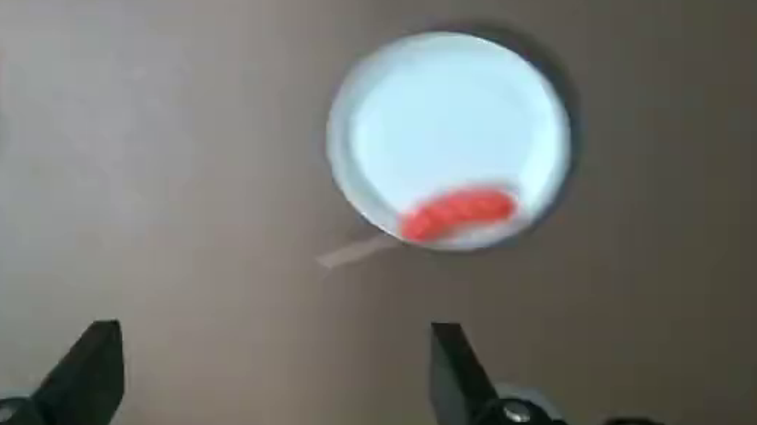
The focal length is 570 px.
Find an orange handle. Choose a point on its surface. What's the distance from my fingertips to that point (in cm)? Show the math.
Where the fingertips would meet: pixel (279, 330), depth: about 15.6 cm
Orange handle: pixel (475, 207), depth: about 46.3 cm
Ahead = object depth - fingertip depth = 46.3 - 15.6 = 30.7 cm
Right of the fingertips: about 14.4 cm
Down from the fingertips: about 0.6 cm
Distance = sqrt(ahead^2 + right^2 + down^2) = sqrt(30.7^2 + 14.4^2 + 0.6^2) = 33.9 cm
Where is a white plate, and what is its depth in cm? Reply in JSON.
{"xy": [446, 112], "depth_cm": 46.2}
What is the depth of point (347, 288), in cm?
53.9
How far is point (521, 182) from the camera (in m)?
0.466
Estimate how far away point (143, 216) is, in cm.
55.8
